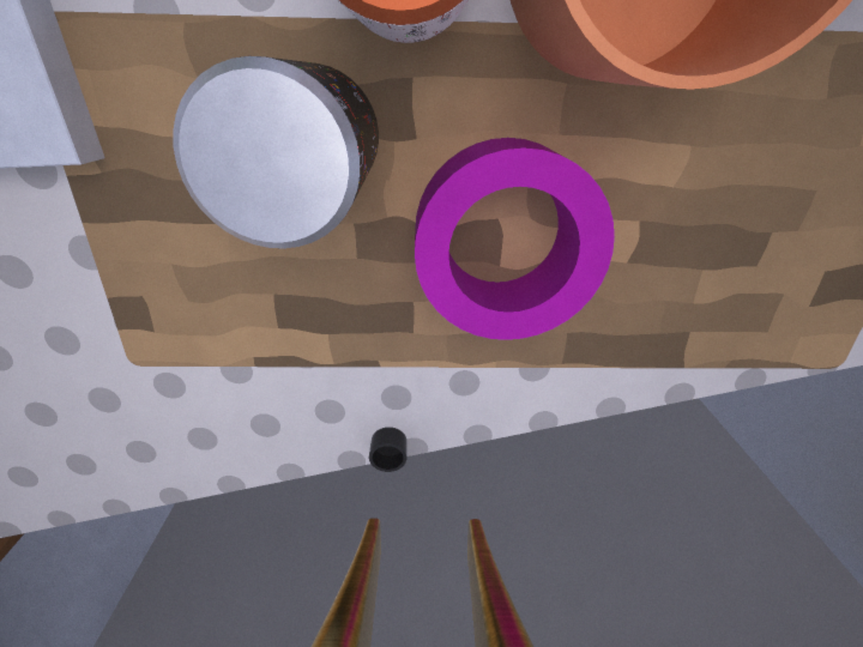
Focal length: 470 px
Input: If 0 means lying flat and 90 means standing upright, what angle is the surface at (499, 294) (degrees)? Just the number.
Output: 90
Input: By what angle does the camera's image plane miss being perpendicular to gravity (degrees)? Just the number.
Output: 28
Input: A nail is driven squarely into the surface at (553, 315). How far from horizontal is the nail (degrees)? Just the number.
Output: 90
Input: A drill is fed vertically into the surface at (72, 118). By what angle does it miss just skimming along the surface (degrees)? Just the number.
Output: 0
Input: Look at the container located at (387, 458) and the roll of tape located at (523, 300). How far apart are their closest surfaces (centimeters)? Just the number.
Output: 13
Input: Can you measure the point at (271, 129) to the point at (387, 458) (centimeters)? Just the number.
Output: 29
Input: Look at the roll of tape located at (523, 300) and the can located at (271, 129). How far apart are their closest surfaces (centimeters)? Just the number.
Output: 4
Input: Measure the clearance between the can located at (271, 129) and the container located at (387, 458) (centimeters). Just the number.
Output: 19
